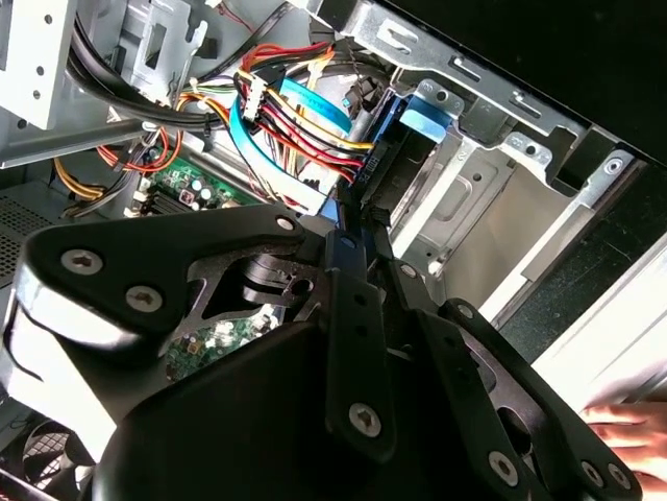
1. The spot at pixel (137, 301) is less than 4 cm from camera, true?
No
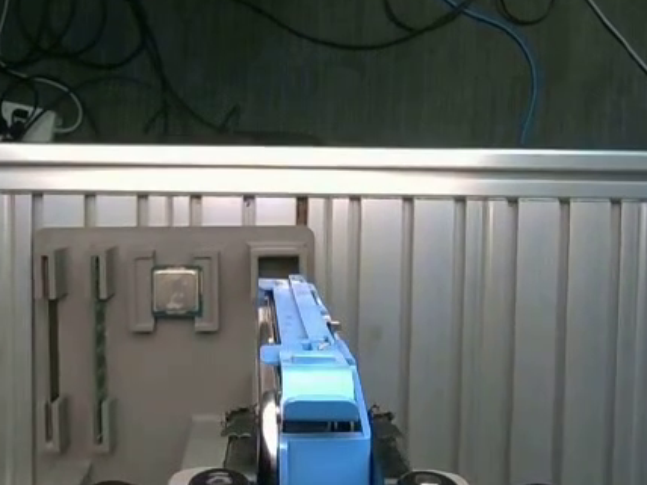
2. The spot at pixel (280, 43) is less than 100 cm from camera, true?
No
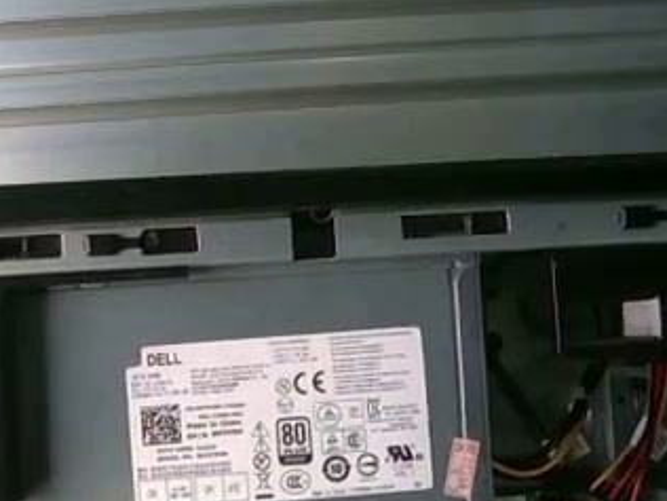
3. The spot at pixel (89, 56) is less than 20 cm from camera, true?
No
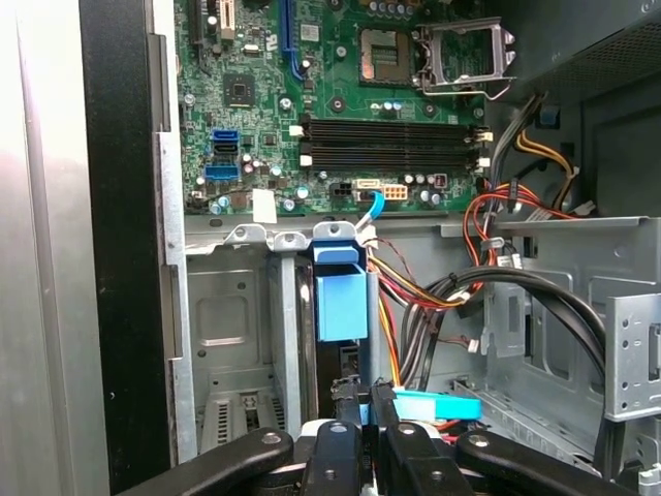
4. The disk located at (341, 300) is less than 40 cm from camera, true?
Yes
